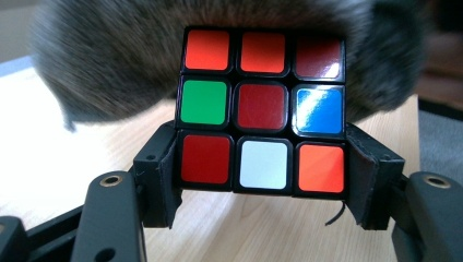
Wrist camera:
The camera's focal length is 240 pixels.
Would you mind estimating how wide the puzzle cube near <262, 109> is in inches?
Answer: The span of the puzzle cube near <262, 109> from edge to edge is 2.3 inches.
